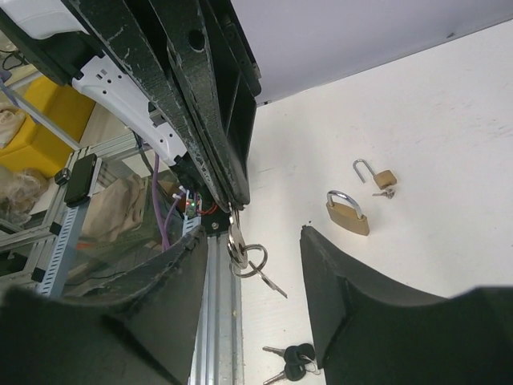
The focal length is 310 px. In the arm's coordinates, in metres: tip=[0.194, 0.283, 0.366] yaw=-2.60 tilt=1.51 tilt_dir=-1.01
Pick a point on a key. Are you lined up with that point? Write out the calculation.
Key: at (292, 373)
Going straight down, the gripper lands at: (349, 351)
Error right in the picture ≈ -0.078 m
Error up in the picture ≈ -0.024 m
Picture right, in the arm's axes = (cos(yaw), sin(yaw)) = (cos(-2.60), sin(-2.60)) = (-0.857, -0.516)
Picture up, in the arm's axes = (-sin(yaw), cos(yaw)) = (0.516, -0.857)
Move = error right · picture right + error up · picture up = -0.078 · (-0.857, -0.516) + (-0.024) · (0.516, -0.857) = (0.054, 0.061) m
Goal = tip + move = (0.194, 0.283) + (0.054, 0.061) = (0.248, 0.344) m
Length of the move = √(0.054² + 0.061²) = 0.081 m
Lined up (within 0.02 m)? 0.081 ≥ 0.02, so no
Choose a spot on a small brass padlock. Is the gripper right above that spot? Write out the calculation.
Small brass padlock: at (348, 216)
Going straight down, the gripper lands at: (349, 351)
Error right in the picture ≈ 0.034 m
Error up in the picture ≈ 0.177 m
Picture right, in the arm's axes = (cos(yaw), sin(yaw)) = (cos(-2.60), sin(-2.60)) = (-0.857, -0.516)
Picture up, in the arm's axes = (-sin(yaw), cos(yaw)) = (0.516, -0.857)
Move = error right · picture right + error up · picture up = 0.034 · (-0.857, -0.516) + 0.177 · (0.516, -0.857) = (0.062, -0.169) m
Goal = tip + move = (0.194, 0.283) + (0.062, -0.169) = (0.256, 0.114) m
Length of the move = √(0.062² + (-0.169)²) = 0.180 m
Lined up (within 0.02 m)? 0.180 ≥ 0.02, so no
